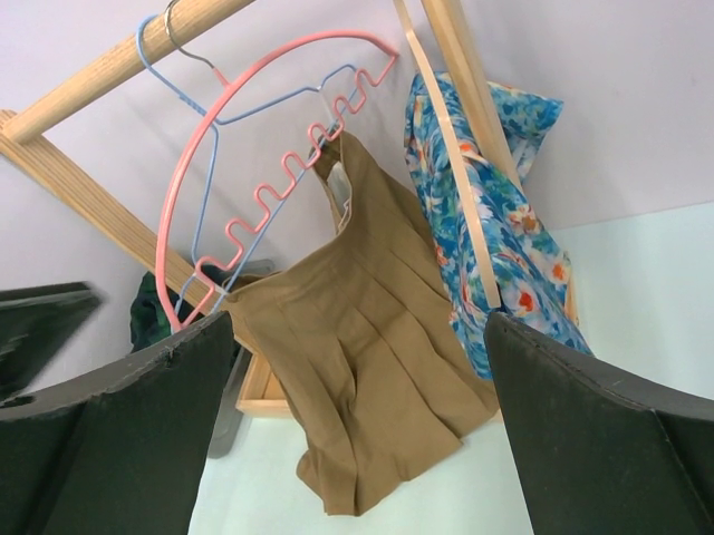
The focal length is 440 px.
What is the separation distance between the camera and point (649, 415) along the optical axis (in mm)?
65

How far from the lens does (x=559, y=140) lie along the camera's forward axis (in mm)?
599

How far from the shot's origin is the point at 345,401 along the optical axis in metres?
0.63

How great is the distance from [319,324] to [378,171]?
217 mm

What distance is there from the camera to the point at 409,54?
53.7cm

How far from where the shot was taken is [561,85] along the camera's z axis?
1.761 ft

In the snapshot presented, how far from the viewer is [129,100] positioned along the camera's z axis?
2.259ft

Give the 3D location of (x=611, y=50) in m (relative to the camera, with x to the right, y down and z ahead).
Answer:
(0.287, -0.252, 0.495)

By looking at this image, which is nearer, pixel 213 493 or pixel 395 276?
pixel 395 276

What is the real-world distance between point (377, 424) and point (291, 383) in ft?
0.52

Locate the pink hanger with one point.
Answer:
(166, 212)

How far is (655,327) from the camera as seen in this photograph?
22.16 inches

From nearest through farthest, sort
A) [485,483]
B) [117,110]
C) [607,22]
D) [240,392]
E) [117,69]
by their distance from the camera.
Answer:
[117,69] → [607,22] → [485,483] → [117,110] → [240,392]

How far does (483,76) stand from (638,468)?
348 mm

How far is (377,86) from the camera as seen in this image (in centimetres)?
58.3

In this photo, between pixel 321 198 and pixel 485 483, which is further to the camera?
pixel 321 198

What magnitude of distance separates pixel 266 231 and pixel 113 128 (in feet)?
1.05

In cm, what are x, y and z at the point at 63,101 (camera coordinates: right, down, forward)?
(-31.7, -17.9, 45.7)
